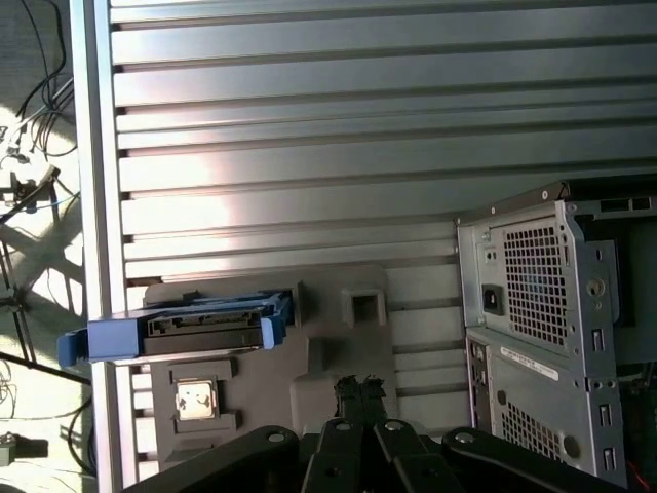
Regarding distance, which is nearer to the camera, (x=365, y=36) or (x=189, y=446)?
(x=189, y=446)

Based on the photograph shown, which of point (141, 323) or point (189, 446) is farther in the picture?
point (189, 446)

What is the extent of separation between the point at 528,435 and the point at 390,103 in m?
0.293

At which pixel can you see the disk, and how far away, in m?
[194, 327], 0.216 m

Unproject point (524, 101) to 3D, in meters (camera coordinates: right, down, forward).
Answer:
(0.186, -0.143, 0.382)

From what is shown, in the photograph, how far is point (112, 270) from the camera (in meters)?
0.368

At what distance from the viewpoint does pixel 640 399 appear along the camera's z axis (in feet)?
1.181

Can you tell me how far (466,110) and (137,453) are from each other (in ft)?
1.439

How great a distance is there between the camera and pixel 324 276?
369mm

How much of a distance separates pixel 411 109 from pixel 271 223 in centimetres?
16.8

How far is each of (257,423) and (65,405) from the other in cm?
109.8

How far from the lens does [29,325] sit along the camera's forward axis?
1.159 metres

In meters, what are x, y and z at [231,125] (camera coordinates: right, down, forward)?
(-0.089, -0.116, 0.374)

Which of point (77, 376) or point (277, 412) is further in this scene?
point (77, 376)

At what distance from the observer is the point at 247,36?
0.376 meters

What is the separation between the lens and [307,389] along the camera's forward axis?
0.227m

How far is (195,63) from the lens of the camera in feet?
1.229

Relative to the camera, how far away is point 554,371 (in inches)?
9.02

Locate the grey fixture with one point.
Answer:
(339,348)
